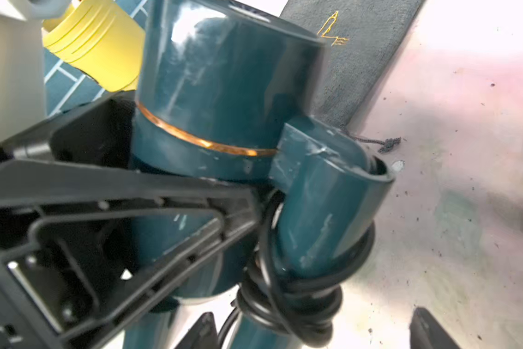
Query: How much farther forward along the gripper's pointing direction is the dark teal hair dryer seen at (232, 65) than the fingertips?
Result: The dark teal hair dryer seen at (232, 65): 2.4 centimeters.
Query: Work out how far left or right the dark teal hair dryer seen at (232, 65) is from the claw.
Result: Should be 2.1 centimeters to the left.
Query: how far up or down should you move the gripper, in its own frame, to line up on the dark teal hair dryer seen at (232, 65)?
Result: The gripper's vertical error to the dark teal hair dryer seen at (232, 65), expressed in its own frame, is 6.7 centimeters up.
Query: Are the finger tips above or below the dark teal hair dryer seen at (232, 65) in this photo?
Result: The finger tips appear below the dark teal hair dryer seen at (232, 65) in the photo.
